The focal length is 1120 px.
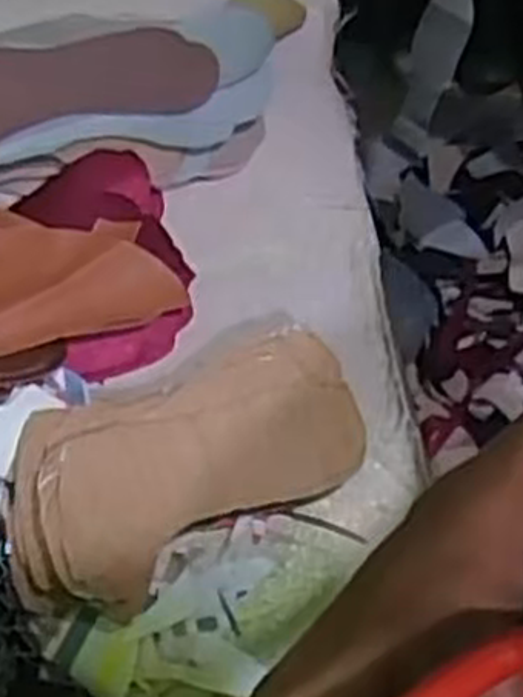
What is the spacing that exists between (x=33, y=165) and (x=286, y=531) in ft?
0.877

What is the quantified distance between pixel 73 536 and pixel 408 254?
986mm

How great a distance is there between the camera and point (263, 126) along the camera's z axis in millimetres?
703

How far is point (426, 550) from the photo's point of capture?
353 mm

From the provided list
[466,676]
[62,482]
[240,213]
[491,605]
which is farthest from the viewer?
[240,213]

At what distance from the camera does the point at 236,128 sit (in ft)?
2.289

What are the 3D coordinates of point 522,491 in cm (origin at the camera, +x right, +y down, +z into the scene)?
(7.9, 4.3, 35.9)

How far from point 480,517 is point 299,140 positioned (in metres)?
0.404

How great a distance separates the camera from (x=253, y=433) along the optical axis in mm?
590

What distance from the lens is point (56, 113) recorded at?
69.0cm

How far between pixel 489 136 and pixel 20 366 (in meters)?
1.068

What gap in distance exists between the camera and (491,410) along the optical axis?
1.393m

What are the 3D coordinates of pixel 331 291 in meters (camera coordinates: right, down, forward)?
(0.041, -0.035, 0.679)

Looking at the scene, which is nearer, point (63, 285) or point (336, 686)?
point (336, 686)

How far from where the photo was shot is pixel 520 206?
146.8 cm

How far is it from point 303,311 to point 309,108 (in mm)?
140

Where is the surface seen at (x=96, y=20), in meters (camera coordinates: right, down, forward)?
(-0.109, -0.217, 0.719)

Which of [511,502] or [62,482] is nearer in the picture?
[511,502]

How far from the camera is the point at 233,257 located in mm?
681

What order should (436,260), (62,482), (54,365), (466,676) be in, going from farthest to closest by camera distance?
(436,260) > (54,365) > (62,482) > (466,676)

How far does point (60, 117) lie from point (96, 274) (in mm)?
109

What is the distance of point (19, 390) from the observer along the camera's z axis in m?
0.595
